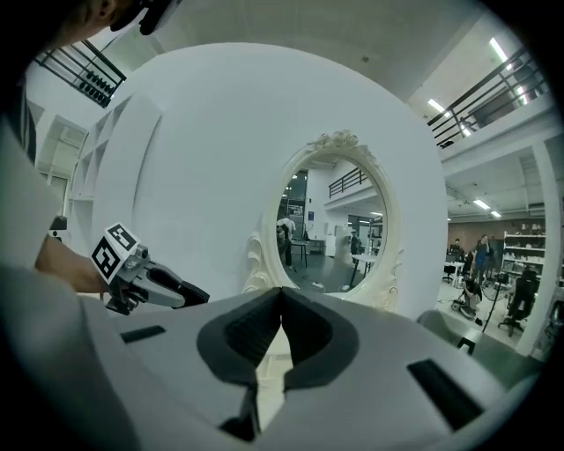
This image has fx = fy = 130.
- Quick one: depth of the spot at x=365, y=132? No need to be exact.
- 52 cm
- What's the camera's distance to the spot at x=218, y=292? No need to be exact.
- 51 cm
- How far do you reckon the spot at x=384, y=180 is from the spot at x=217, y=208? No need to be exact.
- 70 cm
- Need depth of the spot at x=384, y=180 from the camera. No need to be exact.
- 44 cm
